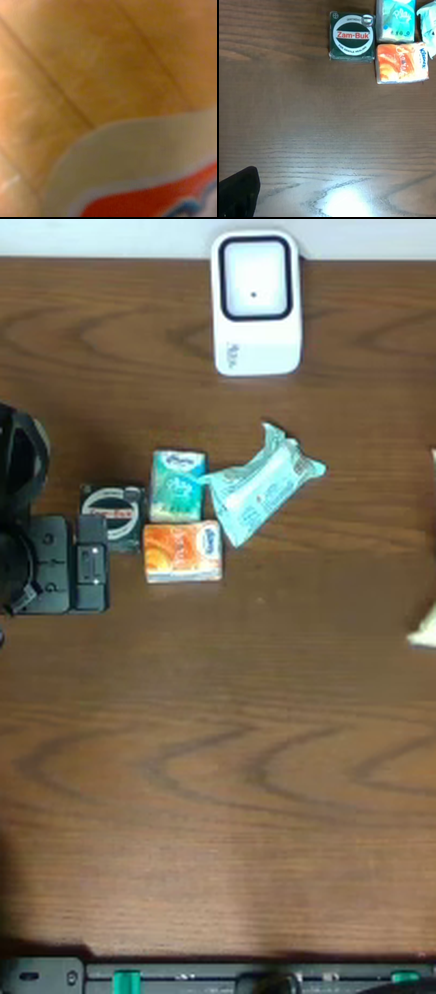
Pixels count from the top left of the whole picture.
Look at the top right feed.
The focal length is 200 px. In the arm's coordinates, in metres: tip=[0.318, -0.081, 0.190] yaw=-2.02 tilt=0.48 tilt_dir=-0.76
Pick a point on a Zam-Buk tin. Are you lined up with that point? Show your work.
Zam-Buk tin: at (351, 37)
Spot straight below the gripper: (331, 131)
Offset right in the image ≈ 0.026 m
Offset up in the image ≈ 0.131 m
Image right, in the arm's axes = (cos(yaw), sin(yaw)) = (cos(-2.02), sin(-2.02)) = (-0.434, -0.901)
Image up, in the arm's axes = (-sin(yaw), cos(yaw)) = (0.901, -0.434)
Move = offset right · image right + offset up · image up = 0.026 · (-0.434, -0.901) + 0.131 · (0.901, -0.434) = (0.107, -0.080) m
New position = tip + move = (0.318, -0.081) + (0.107, -0.080) = (0.425, -0.161) m
Length of the move = √(0.107² + (-0.080)²) = 0.134 m
Lined up (within 0.02 m)? 0.134 ≥ 0.02, so no
